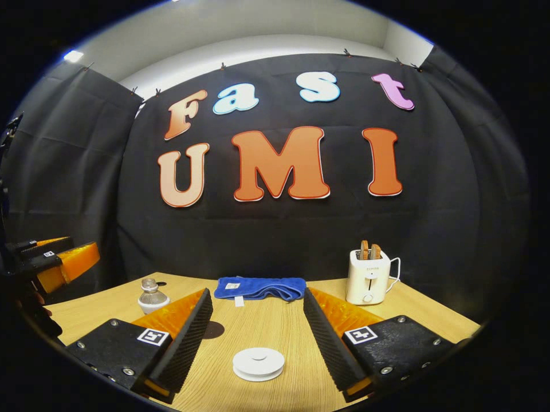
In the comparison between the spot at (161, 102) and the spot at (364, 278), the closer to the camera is the spot at (364, 278).
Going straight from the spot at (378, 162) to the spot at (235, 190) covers 21.7 inches.
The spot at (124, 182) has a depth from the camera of 31.3 inches.
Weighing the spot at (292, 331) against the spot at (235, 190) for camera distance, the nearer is the spot at (292, 331).
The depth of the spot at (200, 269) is 26.7 inches.
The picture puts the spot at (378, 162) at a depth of 22.7 inches.
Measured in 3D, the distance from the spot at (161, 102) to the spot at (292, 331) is 58.6 inches.
